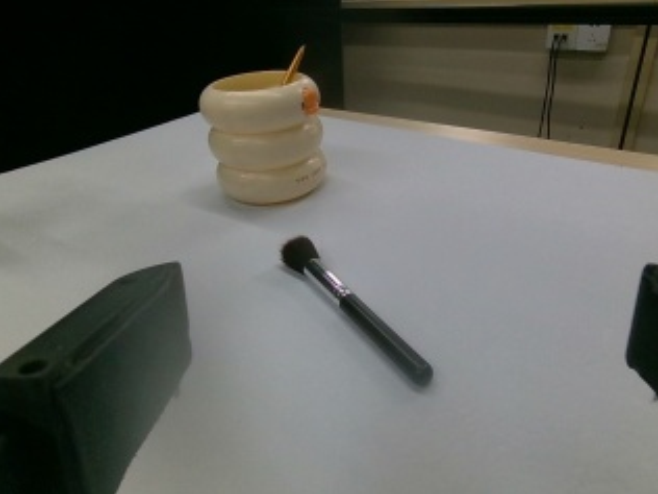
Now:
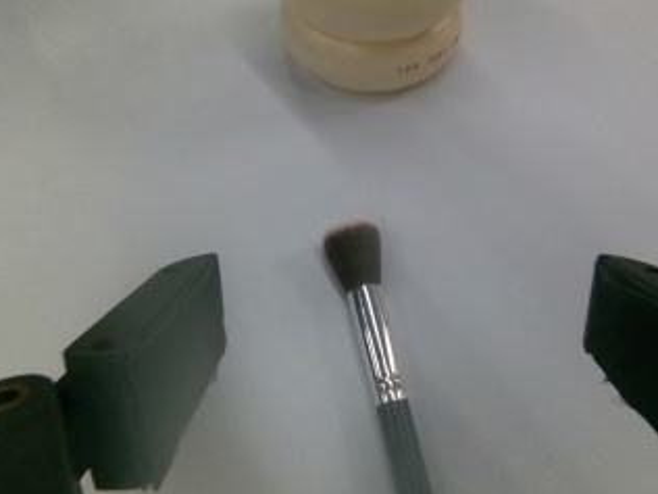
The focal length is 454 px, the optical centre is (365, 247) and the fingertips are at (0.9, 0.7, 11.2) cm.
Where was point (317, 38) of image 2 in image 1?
[243, 178]
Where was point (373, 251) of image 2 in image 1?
[309, 245]
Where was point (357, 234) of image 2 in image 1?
[297, 240]
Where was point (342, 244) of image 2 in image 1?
[291, 247]
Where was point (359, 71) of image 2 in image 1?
[271, 188]
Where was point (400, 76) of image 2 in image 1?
[298, 184]
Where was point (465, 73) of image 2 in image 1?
[336, 185]
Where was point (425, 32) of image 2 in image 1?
[305, 159]
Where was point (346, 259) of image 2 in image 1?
[295, 253]
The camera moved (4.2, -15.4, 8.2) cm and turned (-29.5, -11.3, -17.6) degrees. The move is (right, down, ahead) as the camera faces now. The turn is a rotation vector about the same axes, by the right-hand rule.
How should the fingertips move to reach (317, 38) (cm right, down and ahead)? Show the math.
In image 1: (243, 178)
Lens distortion: small
Without the rotation = (243, 178) rotated by (29.5, 11.3, 17.6) degrees = (391, -130)
Disparity in y = -130 - 38 = -168 px
Pixels from centre = -130 - 247 = -377 px
Depth = (focal length * move down - pixels from centre * move ahead) / disparity = (454 * (-15.4) - (-377) * 8.2) / (-168) = (-6991.6 - (-3091.4)) / (-168) = -3900.2 / (-168) = 23.2 cm
Right of the camera = (x - centre x) * depth / focal length = (317 - 365) * 23.2 / 454 = -2.5 cm
Down from the camera = (y - centre y) * depth / focal length = (38 - 247) * 23.2 / 454 = -10.7 cm
From the fingertips = (right, down, depth) - fingertips = (-2.5, -10.7, 23.2) - (0.9, 0.7, 11.2) = (-3.4, -11.4, 12.0) cm
Would the fingertips close on that exact spot? no
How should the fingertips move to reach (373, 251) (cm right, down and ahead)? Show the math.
In image 1: (309, 245)
Lens distortion: small
Without the rotation = (309, 245) rotated by (29.5, 11.3, 17.6) degrees = (442, -14)
Disparity in y = -14 - 251 = -265 px
Pixels from centre = -14 - 247 = -261 px
Depth = (focal length * move down - pixels from centre * move ahead) / disparity = (454 * (-15.4) - (-261) * 8.2) / (-265) = (-6991.6 - (-2140.2)) / (-265) = -4851.4 / (-265) = 18.3 cm
Right of the camera = (x - centre x) * depth / focal length = (373 - 365) * 18.3 / 454 = 0.3 cm
Down from the camera = (y - centre y) * depth / focal length = (251 - 247) * 18.3 / 454 = 0.2 cm
From the fingertips = (right, down, depth) - fingertips = (0.3, 0.2, 18.3) - (0.9, 0.7, 11.2) = (-0.6, -0.5, 7.1) cm
Would the fingertips close on that exact spot? no
